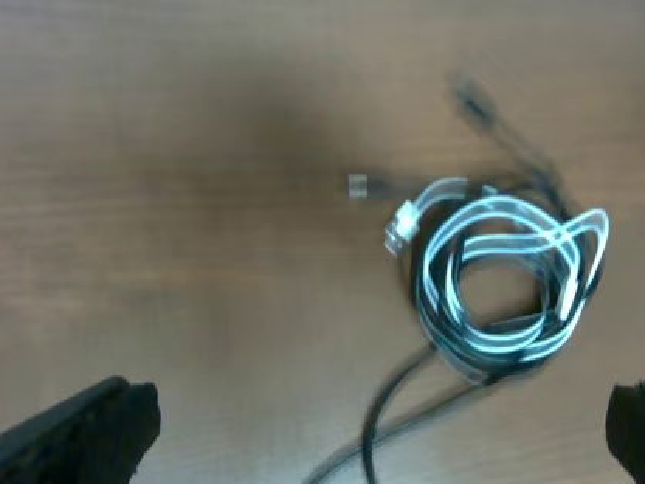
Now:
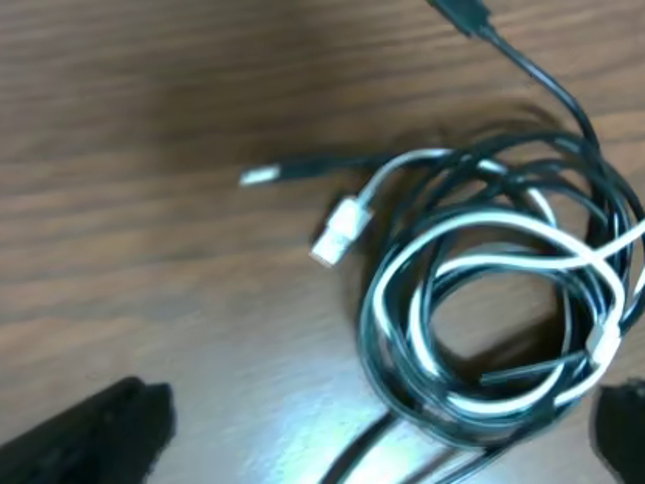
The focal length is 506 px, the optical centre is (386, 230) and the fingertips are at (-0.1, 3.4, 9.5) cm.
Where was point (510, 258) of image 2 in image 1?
[507, 238]
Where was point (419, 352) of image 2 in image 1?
[452, 300]
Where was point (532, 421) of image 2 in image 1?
[523, 356]
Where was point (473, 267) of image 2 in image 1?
[484, 252]
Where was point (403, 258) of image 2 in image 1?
[442, 237]
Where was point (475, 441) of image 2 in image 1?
[483, 368]
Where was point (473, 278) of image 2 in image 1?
[484, 264]
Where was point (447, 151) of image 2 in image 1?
[464, 179]
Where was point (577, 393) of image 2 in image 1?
[553, 343]
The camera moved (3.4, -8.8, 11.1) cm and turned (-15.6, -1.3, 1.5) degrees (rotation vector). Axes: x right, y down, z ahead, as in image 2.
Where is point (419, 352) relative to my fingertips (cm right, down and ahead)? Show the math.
In image 1: (452, 300)
Lens distortion: small
Without the rotation = (452, 300) rotated by (15.6, 1.3, -1.5) degrees = (464, 159)
Parallax in y = 159 - 352 = -193 px
Pixels from centre = 159 - 230 = -71 px
Depth = (focal length * move down - pixels from centre * move ahead) / parallax = (506 * (-8.8) - (-71) * 11.1) / (-193) = (-4452.8 - (-788.1)) / (-193) = -3664.7 / (-193) = 19.0 cm
Right of the camera = (x - centre x) * depth / focal length = (419 - 386) * 19.0 / 506 = 1.2 cm
Down from the camera = (y - centre y) * depth / focal length = (352 - 230) * 19.0 / 506 = 4.6 cm
Offset = (right, down, depth) - fingertips = (1.2, 4.6, 19.0) - (-0.1, 3.4, 9.5) = (1.3, 1.2, 9.5) cm
Would the fingertips close on that exact spot? no
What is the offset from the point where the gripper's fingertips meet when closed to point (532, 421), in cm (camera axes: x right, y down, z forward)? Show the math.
In image 1: (523, 356)
Lens distortion: small
Without the rotation = (523, 356) rotated by (15.6, 1.3, -1.5) degrees = (533, 212)
Parallax in y = 212 - 421 = -209 px
Pixels from centre = 212 - 230 = -18 px
Depth = (focal length * move down - pixels from centre * move ahead) / parallax = (506 * (-8.8) - (-18) * 11.1) / (-209) = (-4452.8 - (-199.8)) / (-209) = -4253 / (-209) = 20.3 cm
Right of the camera = (x - centre x) * depth / focal length = (532 - 386) * 20.3 / 506 = 5.9 cm
Down from the camera = (y - centre y) * depth / focal length = (421 - 230) * 20.3 / 506 = 7.7 cm
Offset = (right, down, depth) - fingertips = (5.9, 7.7, 20.3) - (-0.1, 3.4, 9.5) = (6.0, 4.3, 10.8) cm
Would the fingertips close on that exact spot? no
